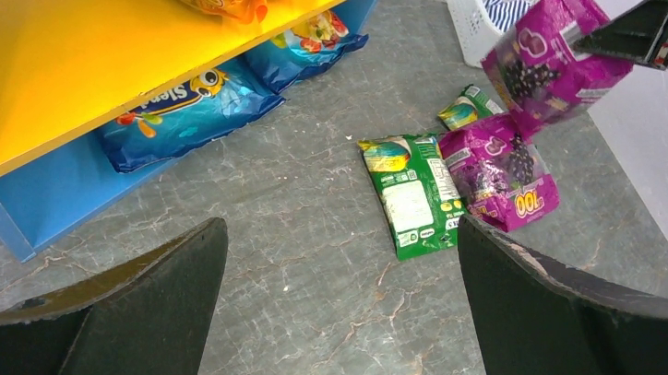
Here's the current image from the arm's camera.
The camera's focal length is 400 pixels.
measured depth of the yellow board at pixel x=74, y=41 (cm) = 29.4
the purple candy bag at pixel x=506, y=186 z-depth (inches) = 20.7
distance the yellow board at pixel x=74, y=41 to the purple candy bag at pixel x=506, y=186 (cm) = 49.0
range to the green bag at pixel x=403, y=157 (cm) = 52.5
